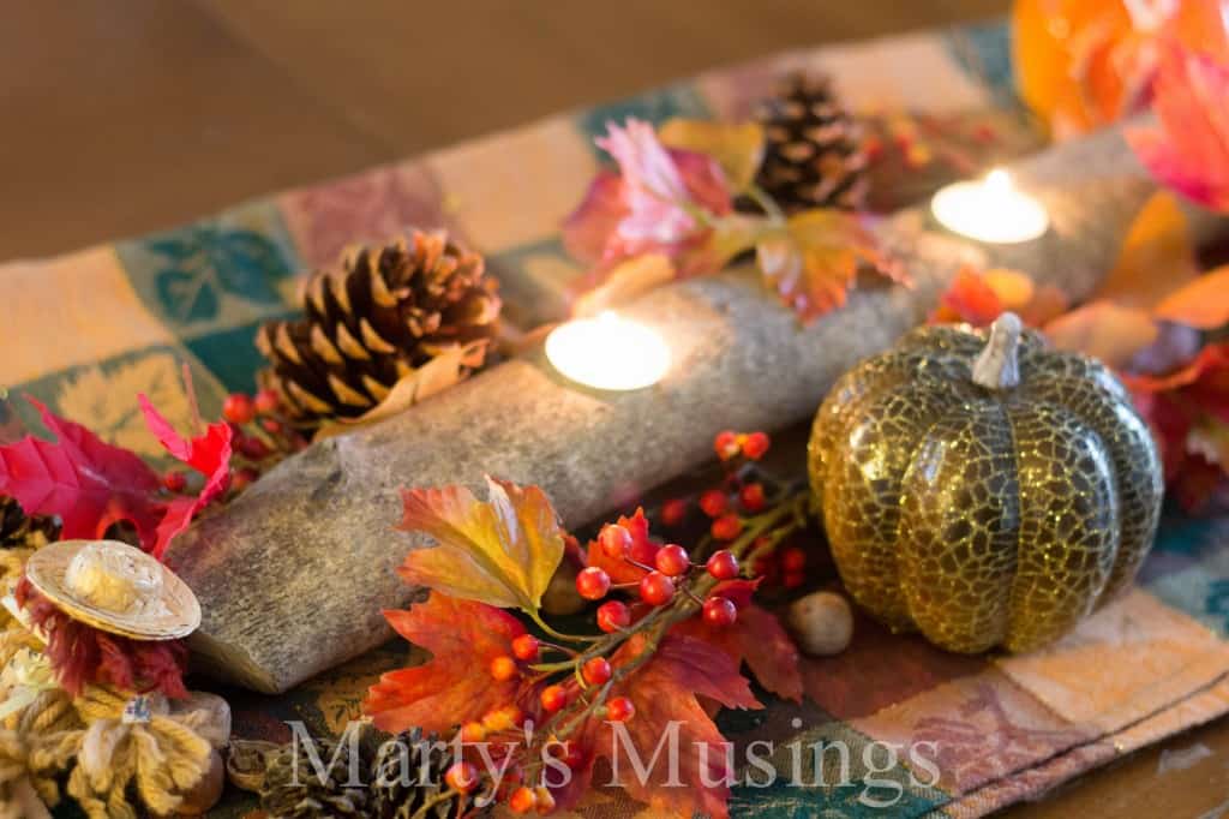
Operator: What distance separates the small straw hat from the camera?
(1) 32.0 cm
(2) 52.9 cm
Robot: 2
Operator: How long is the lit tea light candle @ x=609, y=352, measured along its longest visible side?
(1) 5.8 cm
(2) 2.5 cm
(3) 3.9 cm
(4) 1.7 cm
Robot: 3
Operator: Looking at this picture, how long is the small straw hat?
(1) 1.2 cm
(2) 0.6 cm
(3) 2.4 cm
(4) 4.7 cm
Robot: 4
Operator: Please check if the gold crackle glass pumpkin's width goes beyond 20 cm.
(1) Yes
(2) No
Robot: 2
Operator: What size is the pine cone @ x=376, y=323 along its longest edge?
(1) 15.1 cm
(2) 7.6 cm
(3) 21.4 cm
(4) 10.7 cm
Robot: 2
